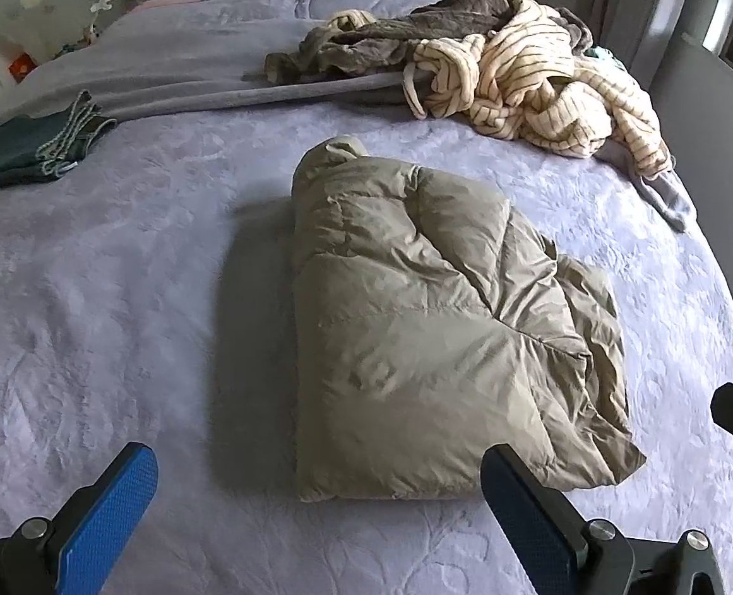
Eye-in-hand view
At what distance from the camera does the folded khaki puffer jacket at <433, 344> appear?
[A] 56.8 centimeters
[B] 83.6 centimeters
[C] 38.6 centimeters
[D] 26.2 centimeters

D

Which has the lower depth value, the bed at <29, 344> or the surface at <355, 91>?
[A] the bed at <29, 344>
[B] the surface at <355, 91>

A

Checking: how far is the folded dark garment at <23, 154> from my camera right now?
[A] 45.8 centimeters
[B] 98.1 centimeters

A

